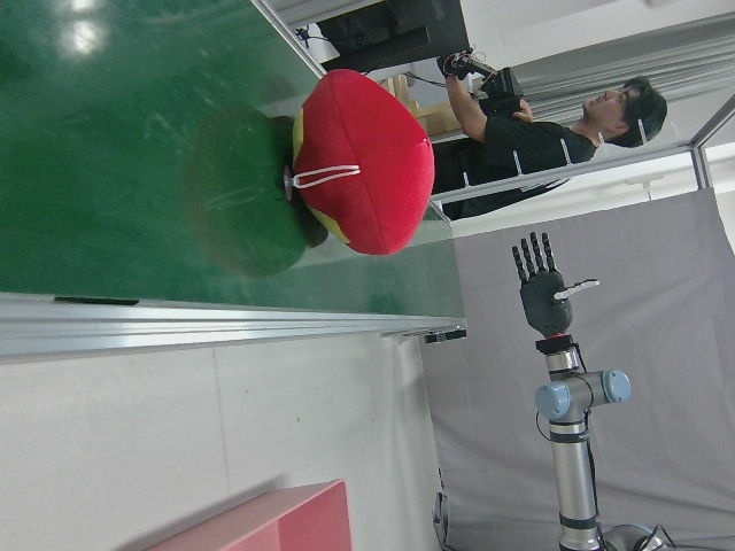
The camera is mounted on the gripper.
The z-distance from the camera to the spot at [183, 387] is 58 centimeters.
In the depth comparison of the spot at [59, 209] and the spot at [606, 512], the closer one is the spot at [59, 209].
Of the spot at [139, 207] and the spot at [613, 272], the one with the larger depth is the spot at [613, 272].
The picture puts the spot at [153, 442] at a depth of 52 centimeters.
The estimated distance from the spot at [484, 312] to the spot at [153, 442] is 135 centimeters.
